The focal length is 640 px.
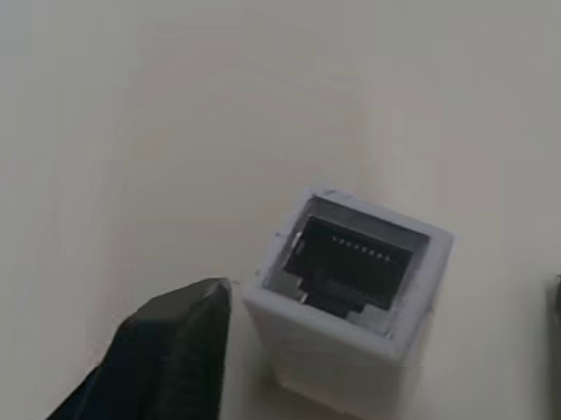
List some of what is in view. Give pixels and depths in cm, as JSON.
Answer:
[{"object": "tiny white boxy plastic coupler", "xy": [348, 302], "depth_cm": 7.8}]

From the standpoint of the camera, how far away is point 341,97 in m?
0.124

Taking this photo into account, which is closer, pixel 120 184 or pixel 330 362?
pixel 330 362

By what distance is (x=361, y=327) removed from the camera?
0.076 meters

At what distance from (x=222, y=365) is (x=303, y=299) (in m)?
0.022

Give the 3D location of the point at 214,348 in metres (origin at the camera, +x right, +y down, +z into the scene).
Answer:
(-0.009, 0.019, 0.089)

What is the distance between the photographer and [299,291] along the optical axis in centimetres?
7.9

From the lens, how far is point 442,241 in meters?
0.079

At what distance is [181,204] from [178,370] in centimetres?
4.3

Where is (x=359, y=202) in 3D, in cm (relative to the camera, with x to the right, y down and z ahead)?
(1.0, -0.1, 8.2)

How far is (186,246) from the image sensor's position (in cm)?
11.2

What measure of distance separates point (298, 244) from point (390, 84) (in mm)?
56

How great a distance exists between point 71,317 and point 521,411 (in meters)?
0.073

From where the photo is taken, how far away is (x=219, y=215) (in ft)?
0.374

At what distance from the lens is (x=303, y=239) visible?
0.263ft

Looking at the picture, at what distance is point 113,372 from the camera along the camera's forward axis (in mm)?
73

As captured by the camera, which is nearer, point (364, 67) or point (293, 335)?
point (293, 335)
